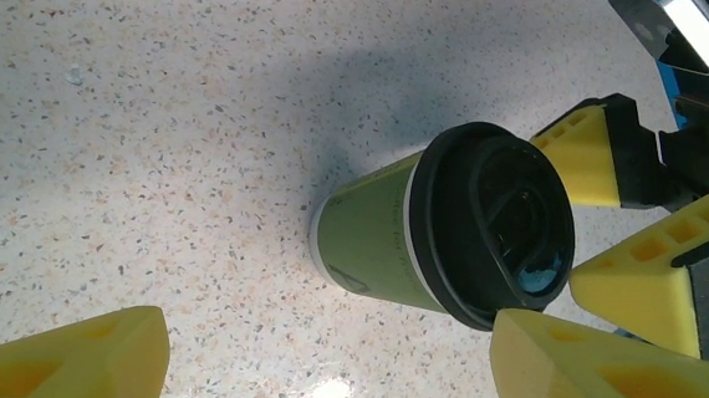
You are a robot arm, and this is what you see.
- which way sideways does the lid at <496, 223> need to go in the picture to line up with the gripper?
- Left.
- To get the cup at <372, 231> over to the lid at <496, 223>, would it have to go right or left in the image?
- Right.
